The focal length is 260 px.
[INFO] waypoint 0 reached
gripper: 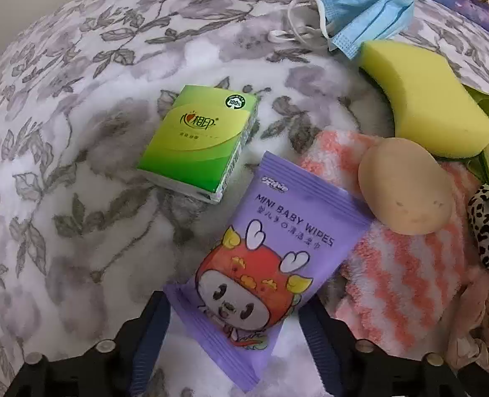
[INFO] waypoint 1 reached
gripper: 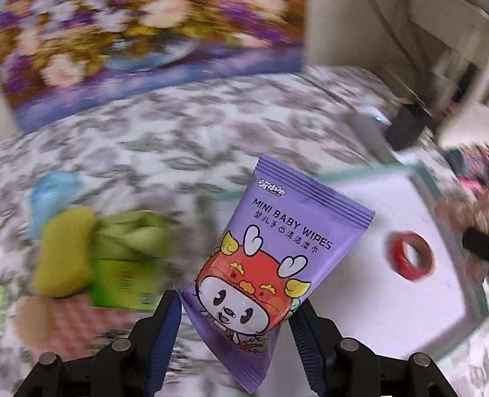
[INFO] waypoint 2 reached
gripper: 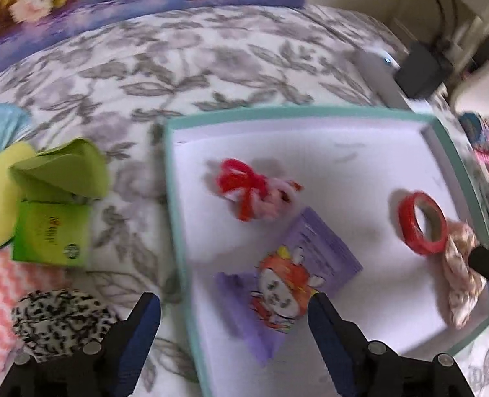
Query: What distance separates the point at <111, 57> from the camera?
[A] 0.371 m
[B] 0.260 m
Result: B
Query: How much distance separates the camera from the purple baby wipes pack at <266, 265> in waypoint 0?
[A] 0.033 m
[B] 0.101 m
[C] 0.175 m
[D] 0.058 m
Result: B
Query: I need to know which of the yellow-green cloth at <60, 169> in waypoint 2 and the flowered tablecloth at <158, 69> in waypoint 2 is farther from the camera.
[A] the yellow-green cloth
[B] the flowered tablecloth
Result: B
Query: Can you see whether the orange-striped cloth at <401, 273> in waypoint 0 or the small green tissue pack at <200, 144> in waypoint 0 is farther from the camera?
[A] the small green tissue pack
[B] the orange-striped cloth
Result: A
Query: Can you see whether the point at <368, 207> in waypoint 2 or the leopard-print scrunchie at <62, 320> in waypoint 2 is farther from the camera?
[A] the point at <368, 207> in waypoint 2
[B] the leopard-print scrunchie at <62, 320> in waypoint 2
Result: A
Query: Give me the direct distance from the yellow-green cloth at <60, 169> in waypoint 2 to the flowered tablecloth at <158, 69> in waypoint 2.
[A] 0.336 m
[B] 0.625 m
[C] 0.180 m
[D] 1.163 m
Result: C
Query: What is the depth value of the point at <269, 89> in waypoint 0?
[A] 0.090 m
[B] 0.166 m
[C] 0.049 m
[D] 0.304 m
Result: B
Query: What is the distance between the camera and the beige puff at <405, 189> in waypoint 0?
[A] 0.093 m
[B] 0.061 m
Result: A
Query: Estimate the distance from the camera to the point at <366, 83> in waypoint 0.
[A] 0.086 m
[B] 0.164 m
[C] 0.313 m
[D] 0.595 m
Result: B
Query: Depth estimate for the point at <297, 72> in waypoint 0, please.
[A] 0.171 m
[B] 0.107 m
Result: A
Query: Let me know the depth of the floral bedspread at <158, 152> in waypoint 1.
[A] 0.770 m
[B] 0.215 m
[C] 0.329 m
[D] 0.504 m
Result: C
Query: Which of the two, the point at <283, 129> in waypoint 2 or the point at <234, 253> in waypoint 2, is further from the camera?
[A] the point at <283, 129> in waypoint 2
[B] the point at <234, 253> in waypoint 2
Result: A
